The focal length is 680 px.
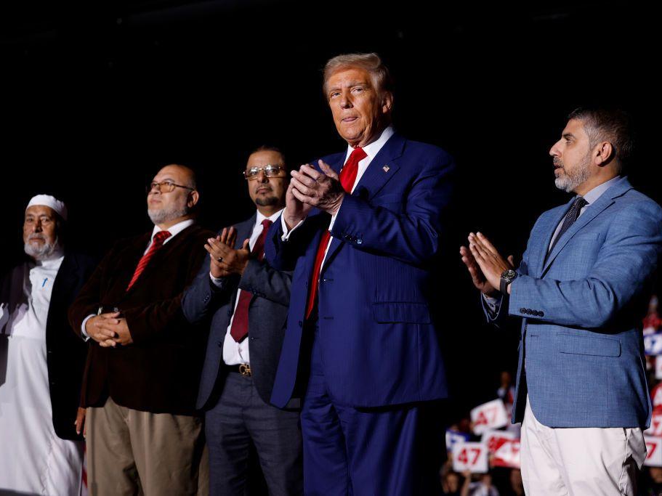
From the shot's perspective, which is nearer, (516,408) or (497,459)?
(516,408)

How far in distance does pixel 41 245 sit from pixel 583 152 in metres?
2.64

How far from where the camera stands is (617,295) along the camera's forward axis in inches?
70.0

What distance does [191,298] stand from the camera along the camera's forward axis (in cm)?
274

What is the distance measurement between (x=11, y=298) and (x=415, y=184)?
2.34 metres

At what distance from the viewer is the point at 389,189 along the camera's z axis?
2.02m

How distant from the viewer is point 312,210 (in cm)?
223

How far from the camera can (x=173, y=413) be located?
9.16 feet

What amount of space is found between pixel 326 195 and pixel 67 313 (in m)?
1.97

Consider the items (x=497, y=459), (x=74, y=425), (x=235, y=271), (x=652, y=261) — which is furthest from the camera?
(x=497, y=459)

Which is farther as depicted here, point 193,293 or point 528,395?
point 193,293

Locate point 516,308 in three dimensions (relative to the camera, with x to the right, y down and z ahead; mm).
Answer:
(517, 168, 1889)

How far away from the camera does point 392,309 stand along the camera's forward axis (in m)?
1.91

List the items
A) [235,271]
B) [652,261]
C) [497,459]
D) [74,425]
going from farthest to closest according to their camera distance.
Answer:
[497,459], [74,425], [235,271], [652,261]

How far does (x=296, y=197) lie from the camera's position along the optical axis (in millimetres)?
1933

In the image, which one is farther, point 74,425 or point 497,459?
point 497,459

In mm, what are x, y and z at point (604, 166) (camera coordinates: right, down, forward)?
(823, -245, 2037)

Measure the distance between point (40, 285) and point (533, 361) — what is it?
251cm

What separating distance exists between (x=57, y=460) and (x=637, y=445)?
2.64 meters

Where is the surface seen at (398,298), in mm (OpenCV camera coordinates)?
(193, 145, 1933)

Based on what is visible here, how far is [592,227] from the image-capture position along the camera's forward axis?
1.94 metres

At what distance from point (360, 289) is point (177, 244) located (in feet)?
4.57

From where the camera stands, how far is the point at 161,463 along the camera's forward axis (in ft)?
9.11
